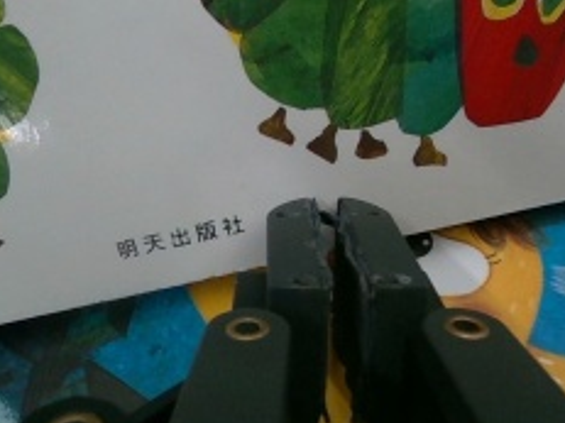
Prompt: How far does the camera sit from the surface at x=238, y=57 in centimeters? Answer in a sentence.
Response: In camera coordinates, the surface at x=238, y=57 has a depth of 9.9 centimeters.

Prompt: I want to know how far the surface at x=397, y=189 is from the camera. Report lengths in centimeters. Answer in a sentence.
Response: Along the camera's viewing axis, the surface at x=397, y=189 is 10.7 centimeters out.

Prompt: How much distance separates the camera from the surface at x=463, y=174 in centimeters? Answer in a sentence.
Response: The depth of the surface at x=463, y=174 is 10.9 centimeters.

Prompt: Range to the surface at x=507, y=62 in centimeters? Answer in a sentence.
Response: The surface at x=507, y=62 lies at roughly 10.3 centimeters from the camera.

Prompt: For this image, determine the depth of the surface at x=478, y=74. Report lengths in centimeters. Answer in a sentence.
Response: From the lens, the surface at x=478, y=74 is about 10.3 centimeters away.

Prompt: how far apart the surface at x=421, y=152 and the surface at x=507, y=62
Report lengths in centimeters. Answer in a sentence.
Response: In the real scene, the surface at x=421, y=152 and the surface at x=507, y=62 are separated by 2.3 centimeters, point to point.

